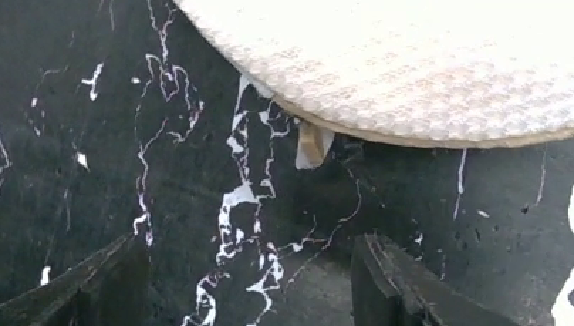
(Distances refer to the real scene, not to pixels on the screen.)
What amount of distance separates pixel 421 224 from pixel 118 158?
0.425 ft

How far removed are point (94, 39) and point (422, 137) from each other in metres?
0.175

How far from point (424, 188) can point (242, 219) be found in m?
0.074

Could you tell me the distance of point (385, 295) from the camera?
103 mm

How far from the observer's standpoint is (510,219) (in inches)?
9.00

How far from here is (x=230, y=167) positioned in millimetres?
253

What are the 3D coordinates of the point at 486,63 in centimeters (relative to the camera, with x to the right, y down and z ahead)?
(4.1, -2.0, 12.8)

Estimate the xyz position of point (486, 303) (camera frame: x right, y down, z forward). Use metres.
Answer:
(0.076, 0.053, 0.232)

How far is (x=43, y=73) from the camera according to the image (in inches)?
10.65

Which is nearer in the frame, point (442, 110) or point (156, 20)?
point (442, 110)

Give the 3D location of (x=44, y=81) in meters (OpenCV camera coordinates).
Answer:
(-0.107, -0.036, 0.270)

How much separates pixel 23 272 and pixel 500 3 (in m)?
0.240

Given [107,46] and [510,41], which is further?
[107,46]

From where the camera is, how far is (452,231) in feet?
0.767

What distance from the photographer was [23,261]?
279mm

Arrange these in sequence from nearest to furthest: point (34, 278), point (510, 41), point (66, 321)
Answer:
1. point (66, 321)
2. point (510, 41)
3. point (34, 278)

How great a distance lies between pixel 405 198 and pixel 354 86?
0.110 m

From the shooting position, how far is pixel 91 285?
0.105 meters

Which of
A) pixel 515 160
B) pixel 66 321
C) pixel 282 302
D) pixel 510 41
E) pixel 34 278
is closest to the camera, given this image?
pixel 66 321

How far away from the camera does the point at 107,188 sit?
267 millimetres

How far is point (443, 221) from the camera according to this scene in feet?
0.769

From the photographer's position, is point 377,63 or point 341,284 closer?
point 377,63

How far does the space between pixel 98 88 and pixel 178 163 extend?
48 mm
